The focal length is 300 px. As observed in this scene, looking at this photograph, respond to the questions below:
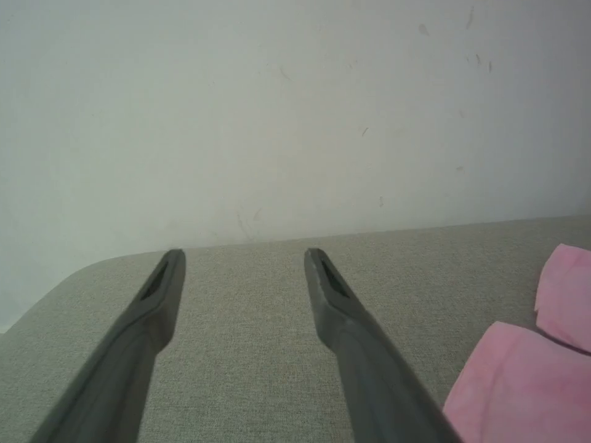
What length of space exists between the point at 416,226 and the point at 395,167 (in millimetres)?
129

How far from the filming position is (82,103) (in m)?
0.456

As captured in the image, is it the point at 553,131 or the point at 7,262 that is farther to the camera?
the point at 7,262

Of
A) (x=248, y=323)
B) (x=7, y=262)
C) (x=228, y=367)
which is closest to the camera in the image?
(x=228, y=367)

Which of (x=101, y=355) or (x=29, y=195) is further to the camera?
(x=29, y=195)

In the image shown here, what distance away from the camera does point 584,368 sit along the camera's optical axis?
20.3cm

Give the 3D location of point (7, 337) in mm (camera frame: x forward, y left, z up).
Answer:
(325, 356, -146)

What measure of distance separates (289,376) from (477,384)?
127mm

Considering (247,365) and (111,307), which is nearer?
(247,365)

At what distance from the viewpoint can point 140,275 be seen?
1.345 ft

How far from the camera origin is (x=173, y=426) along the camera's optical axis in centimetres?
20.9

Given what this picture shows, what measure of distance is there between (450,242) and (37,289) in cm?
87.0

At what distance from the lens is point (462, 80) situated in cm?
46.4

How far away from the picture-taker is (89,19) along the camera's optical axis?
0.399 meters

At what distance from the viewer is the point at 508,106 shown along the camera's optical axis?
1.599 feet

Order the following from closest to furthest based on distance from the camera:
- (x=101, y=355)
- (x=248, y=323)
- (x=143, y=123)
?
(x=101, y=355) < (x=248, y=323) < (x=143, y=123)

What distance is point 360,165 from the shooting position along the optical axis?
531mm

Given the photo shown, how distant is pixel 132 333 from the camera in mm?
67

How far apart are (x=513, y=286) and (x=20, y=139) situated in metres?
0.752

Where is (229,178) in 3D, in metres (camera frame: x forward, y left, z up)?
(0.532, 0.119, 0.078)

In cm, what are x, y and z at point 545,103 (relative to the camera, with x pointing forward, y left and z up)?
(48.6, -37.8, 17.9)

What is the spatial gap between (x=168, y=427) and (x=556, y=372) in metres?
0.261

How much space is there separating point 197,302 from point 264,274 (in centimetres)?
8.6
